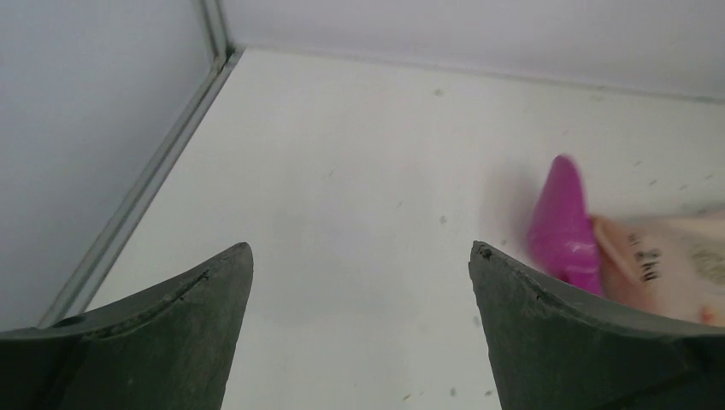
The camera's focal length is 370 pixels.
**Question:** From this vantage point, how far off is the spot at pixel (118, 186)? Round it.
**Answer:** 15 inches

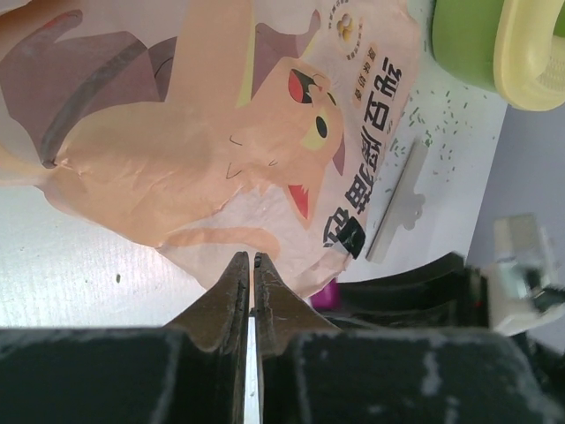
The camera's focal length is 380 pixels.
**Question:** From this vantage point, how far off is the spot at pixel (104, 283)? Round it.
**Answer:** 9 inches

